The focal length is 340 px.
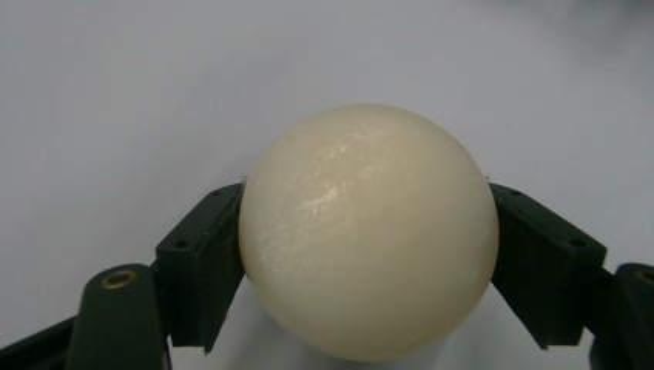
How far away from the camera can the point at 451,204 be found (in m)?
0.074

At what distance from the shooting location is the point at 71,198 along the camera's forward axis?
13.5cm

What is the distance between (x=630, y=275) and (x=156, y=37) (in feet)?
0.651

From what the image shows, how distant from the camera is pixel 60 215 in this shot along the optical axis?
133mm

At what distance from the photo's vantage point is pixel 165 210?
133 millimetres

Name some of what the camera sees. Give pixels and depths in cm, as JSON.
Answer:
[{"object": "cream egg-shaped ball", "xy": [366, 232], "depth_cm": 7.1}]

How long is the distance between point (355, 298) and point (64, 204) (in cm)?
13.1

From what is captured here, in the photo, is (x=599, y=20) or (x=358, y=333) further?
(x=599, y=20)

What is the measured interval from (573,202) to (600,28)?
0.098m

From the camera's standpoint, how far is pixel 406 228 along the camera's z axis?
71mm

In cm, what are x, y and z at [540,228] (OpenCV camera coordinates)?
(4.7, 1.0, 7.3)

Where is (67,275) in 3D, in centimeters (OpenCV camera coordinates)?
(-9.7, 3.4, 12.4)

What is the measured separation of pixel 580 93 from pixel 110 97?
21.5 cm

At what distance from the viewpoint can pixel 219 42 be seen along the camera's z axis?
0.540 ft

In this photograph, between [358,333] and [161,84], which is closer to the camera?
[358,333]

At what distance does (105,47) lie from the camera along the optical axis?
16.5 centimetres

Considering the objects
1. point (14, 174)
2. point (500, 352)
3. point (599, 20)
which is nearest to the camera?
point (500, 352)

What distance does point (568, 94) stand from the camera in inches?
5.90
